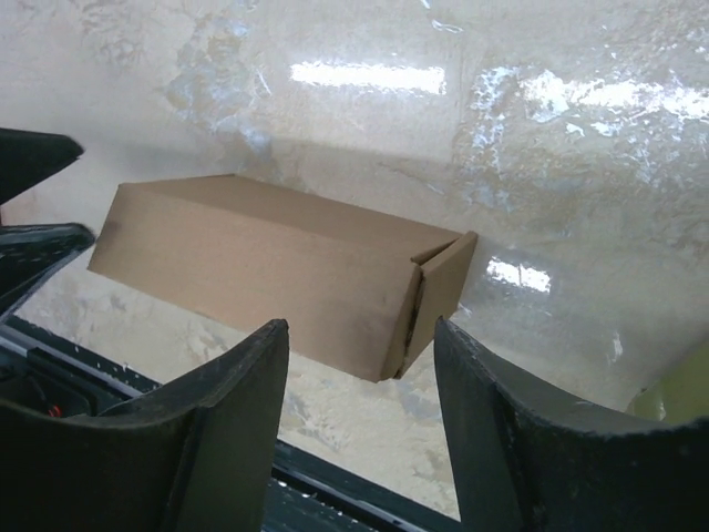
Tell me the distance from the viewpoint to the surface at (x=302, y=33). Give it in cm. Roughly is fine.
27 cm
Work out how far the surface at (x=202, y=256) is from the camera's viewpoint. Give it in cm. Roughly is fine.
21 cm
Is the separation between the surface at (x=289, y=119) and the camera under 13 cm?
no
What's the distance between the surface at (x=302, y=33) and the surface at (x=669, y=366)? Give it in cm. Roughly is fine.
28 cm
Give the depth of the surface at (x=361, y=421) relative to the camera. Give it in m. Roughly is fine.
0.32 m
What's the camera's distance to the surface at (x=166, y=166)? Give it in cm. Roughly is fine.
34 cm
